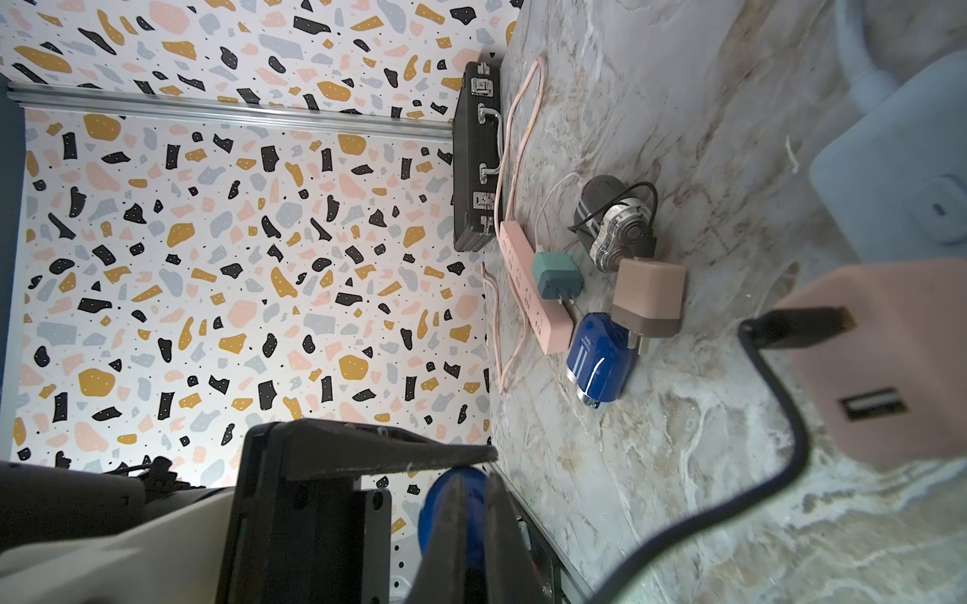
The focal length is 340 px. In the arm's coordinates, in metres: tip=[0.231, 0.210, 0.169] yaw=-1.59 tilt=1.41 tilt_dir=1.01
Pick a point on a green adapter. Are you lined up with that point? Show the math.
Green adapter: pixel (555, 276)
Going straight down, the gripper lands at: (899, 457)
Gap right in the image ≈ -0.216 m
Gap up in the image ≈ 0.089 m
Image right, in the arm's axes = (cos(yaw), sin(yaw)) = (cos(-1.59), sin(-1.59)) = (-0.019, -1.000)
Image up, in the arm's axes = (-sin(yaw), cos(yaw)) = (1.000, -0.019)
Move = gap right · image right + gap up · image up = -0.216 · (-0.019, -1.000) + 0.089 · (1.000, -0.019) = (0.093, 0.214) m
Goal = tip + move = (0.231, 0.210) + (0.093, 0.214) = (0.324, 0.424) m
Distance to move = √(0.093² + 0.214²) = 0.233 m
Lined up (within 0.02 m)? 0.233 ≥ 0.02, so no
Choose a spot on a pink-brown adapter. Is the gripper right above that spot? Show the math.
Pink-brown adapter: pixel (648, 298)
Going straight down, the gripper lands at: (899, 457)
Gap right in the image ≈ -0.093 m
Gap up in the image ≈ 0.060 m
Image right, in the arm's axes = (cos(yaw), sin(yaw)) = (cos(-1.59), sin(-1.59)) = (-0.019, -1.000)
Image up, in the arm's axes = (-sin(yaw), cos(yaw)) = (1.000, -0.019)
Move = gap right · image right + gap up · image up = -0.093 · (-0.019, -1.000) + 0.060 · (1.000, -0.019) = (0.062, 0.092) m
Goal = tip + move = (0.231, 0.210) + (0.062, 0.092) = (0.293, 0.302) m
Distance to move = √(0.062² + 0.092²) = 0.111 m
Lined up (within 0.02 m)? 0.111 ≥ 0.02, so no
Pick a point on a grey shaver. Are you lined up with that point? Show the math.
Grey shaver: pixel (613, 225)
Going straight down, the gripper lands at: (899, 457)
Gap right in the image ≈ -0.120 m
Gap up in the image ≈ 0.111 m
Image right, in the arm's axes = (cos(yaw), sin(yaw)) = (cos(-1.59), sin(-1.59)) = (-0.019, -1.000)
Image up, in the arm's axes = (-sin(yaw), cos(yaw)) = (1.000, -0.019)
Move = gap right · image right + gap up · image up = -0.120 · (-0.019, -1.000) + 0.111 · (1.000, -0.019) = (0.113, 0.118) m
Goal = tip + move = (0.231, 0.210) + (0.113, 0.118) = (0.344, 0.328) m
Distance to move = √(0.113² + 0.118²) = 0.163 m
Lined up (within 0.02 m)? 0.163 ≥ 0.02, so no
